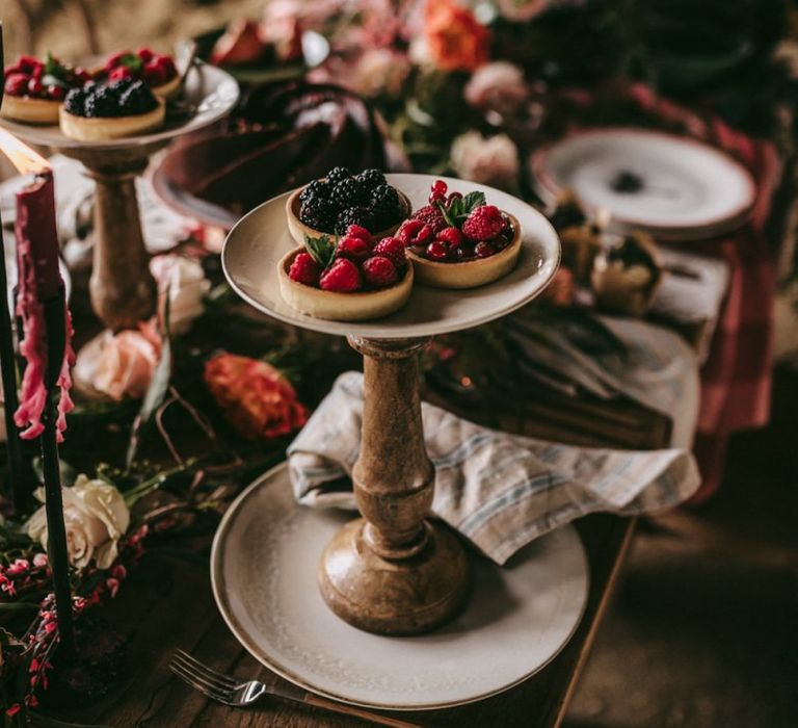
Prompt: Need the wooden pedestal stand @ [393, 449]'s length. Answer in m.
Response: 0.307 m

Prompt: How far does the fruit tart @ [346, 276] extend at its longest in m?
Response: 0.079 m

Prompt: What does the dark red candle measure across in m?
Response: 0.023 m

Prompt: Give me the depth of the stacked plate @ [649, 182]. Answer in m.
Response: 1.624 m

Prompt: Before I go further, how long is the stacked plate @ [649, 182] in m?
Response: 0.256 m

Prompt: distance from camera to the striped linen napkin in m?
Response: 1.070 m

